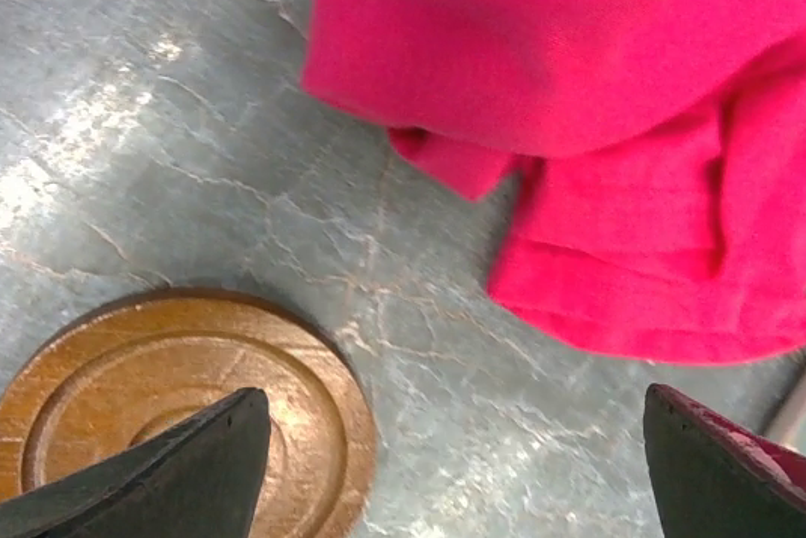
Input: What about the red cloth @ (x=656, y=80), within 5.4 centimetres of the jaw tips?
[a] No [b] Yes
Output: a
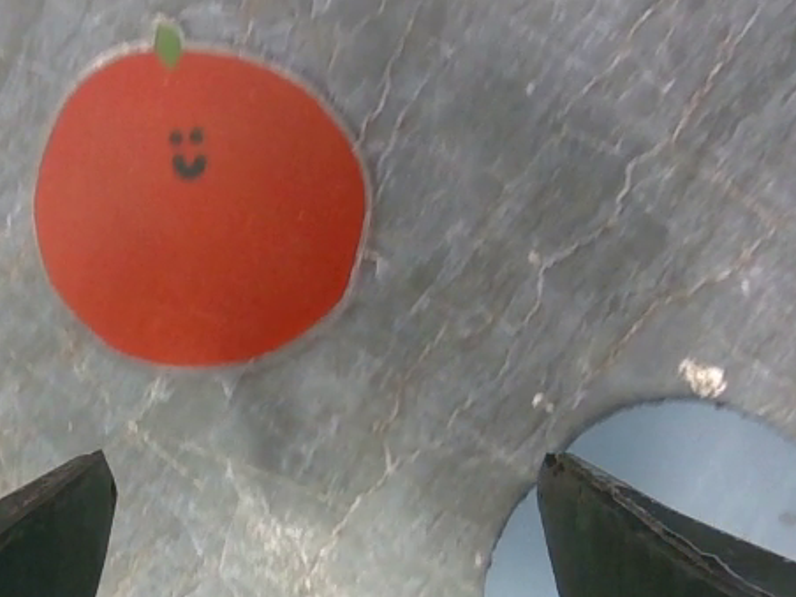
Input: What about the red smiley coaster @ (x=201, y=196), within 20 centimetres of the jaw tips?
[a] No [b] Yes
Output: b
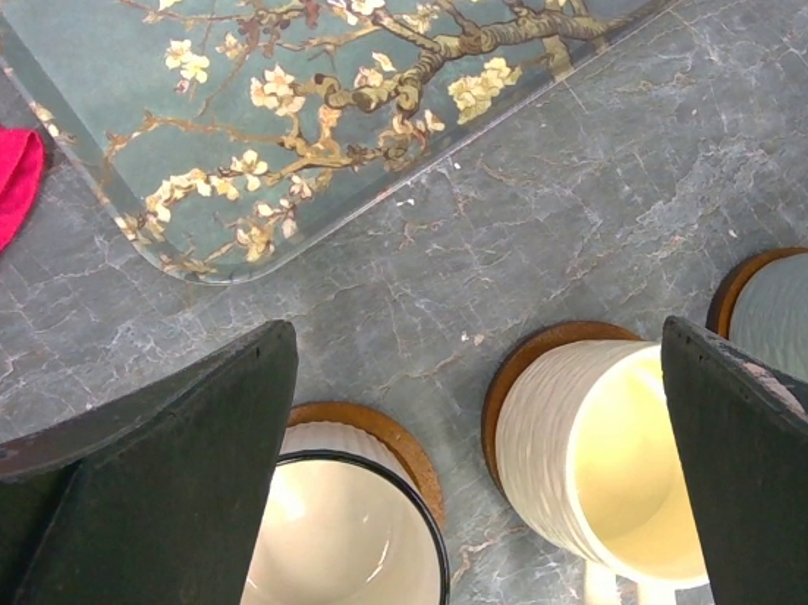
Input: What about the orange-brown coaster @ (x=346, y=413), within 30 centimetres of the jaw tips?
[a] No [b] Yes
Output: b
